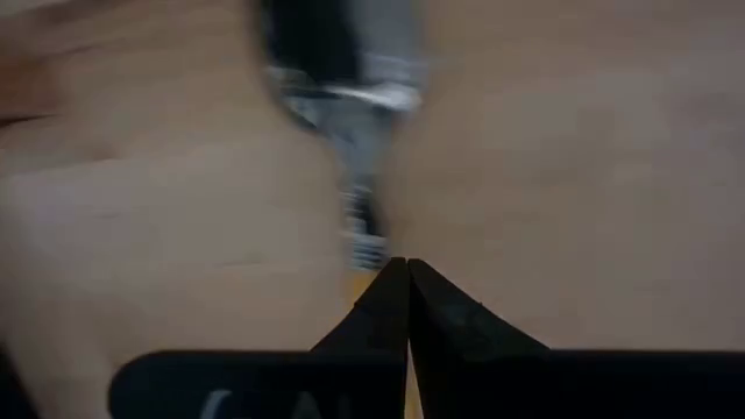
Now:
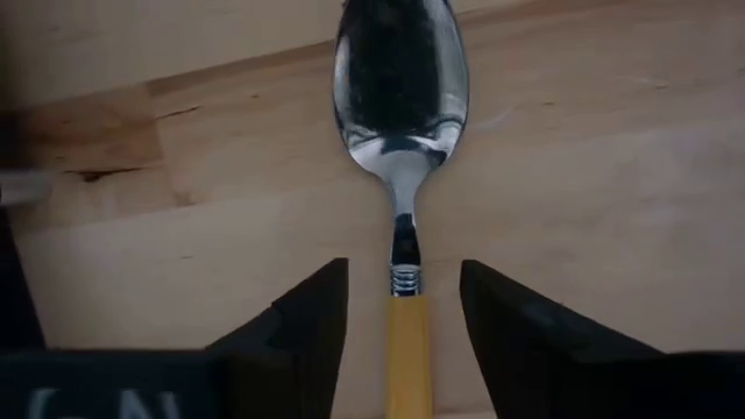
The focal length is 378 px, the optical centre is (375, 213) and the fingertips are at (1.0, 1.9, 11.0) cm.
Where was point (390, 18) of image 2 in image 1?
out of view
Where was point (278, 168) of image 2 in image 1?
[202, 116]
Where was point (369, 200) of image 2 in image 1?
[317, 156]
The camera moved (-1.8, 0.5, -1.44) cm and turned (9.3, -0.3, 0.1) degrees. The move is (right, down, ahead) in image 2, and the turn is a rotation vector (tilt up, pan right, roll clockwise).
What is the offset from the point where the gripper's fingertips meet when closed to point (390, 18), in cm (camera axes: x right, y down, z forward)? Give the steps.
In image 1: out of view, so can't triangulate
Depth by eye: about 10.5 cm
Right of the camera = (x - centre x) * depth / focal length = (390 - 375) * 10.5 / 378 = 0.4 cm
Down from the camera = (y - centre y) * depth / focal length = (18 - 213) * 10.5 / 378 = -5.4 cm
From the fingertips = (right, down, depth) - fingertips = (0.4, -5.4, 10.5) - (1.0, 1.9, 11.0) = (-0.6, -7.3, -0.5) cm
Would closing now pinch that exact spot? no
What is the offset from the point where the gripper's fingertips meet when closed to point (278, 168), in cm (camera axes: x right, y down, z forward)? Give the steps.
In image 1: (202, 116)
Lens distortion: small
Corrected for the turn = (202, 116) rotated by (-9.3, 0.3, -0.1) degrees = (209, 180)
Parallax in x = 209 - 278 = -69 px
Pixels from centre = 209 - 375 = -166 px
Depth = (focal length * move right - pixels from centre * move ahead) / parallax = (378 * (-1.8) - (-166) * (-1.44)) / (-69) = (-680.4 - 239.04) / (-69) = -919.44 / (-69) = 13.3 cm
Right of the camera = (x - centre x) * depth / focal length = (278 - 375) * 13.3 / 378 = -3.4 cm
Down from the camera = (y - centre y) * depth / focal length = (168 - 213) * 13.3 / 378 = -1.6 cm
From the fingertips = (right, down, depth) - fingertips = (-3.4, -1.6, 13.3) - (1.0, 1.9, 11.0) = (-4.4, -3.5, 2.3) cm
Would closing now pinch that exact spot? no
